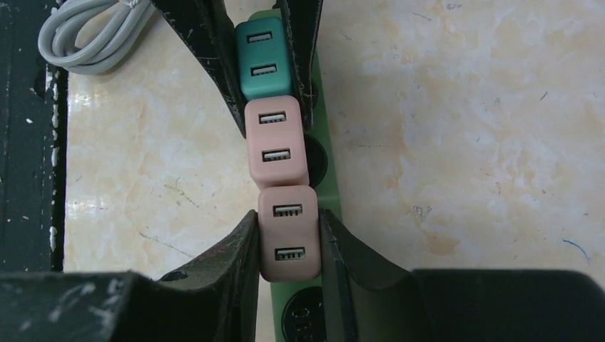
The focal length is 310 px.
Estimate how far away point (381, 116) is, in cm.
22.2
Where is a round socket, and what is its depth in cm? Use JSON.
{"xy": [316, 152], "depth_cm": 18.1}
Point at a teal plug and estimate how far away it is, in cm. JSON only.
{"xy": [265, 78], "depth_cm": 14.5}
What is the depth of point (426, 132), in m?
0.218
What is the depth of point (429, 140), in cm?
21.7
